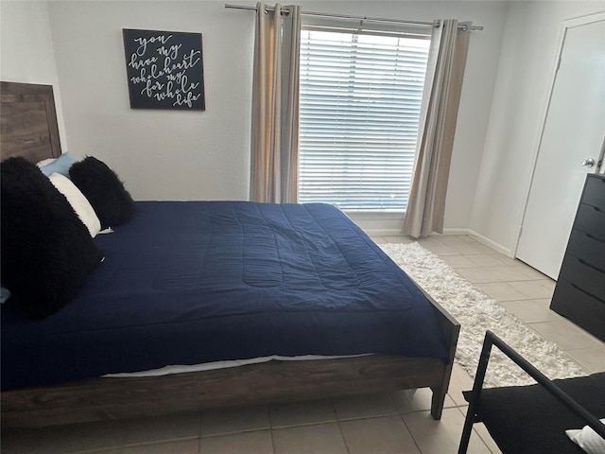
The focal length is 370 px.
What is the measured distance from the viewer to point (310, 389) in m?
1.55

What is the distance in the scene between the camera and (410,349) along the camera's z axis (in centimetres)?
154

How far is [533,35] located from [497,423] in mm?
3640

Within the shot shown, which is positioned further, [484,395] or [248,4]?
[248,4]

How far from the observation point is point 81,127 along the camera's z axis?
10.5 feet

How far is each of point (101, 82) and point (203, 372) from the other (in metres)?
2.82

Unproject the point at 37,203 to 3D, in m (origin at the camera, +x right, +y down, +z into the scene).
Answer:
(-1.02, -0.09, 1.41)

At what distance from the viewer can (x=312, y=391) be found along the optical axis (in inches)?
61.2

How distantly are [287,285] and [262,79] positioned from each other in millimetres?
2246

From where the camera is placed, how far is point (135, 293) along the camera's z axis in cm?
148

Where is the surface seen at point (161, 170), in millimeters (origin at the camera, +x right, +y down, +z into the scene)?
(-1337, -532, 3453)

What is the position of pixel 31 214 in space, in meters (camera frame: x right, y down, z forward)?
(-1.02, -0.05, 1.37)

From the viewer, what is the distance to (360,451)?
1.53 meters

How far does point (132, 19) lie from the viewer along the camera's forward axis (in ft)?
9.98

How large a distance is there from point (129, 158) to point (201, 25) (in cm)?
134

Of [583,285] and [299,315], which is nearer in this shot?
[299,315]

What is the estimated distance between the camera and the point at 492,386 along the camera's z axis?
1.87 m

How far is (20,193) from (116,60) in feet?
7.27

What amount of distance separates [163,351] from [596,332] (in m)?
2.64

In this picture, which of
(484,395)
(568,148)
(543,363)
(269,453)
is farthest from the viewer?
(568,148)

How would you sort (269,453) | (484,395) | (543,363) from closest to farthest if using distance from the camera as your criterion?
(484,395) < (269,453) < (543,363)

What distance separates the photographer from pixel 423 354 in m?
1.55

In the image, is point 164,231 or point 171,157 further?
point 171,157
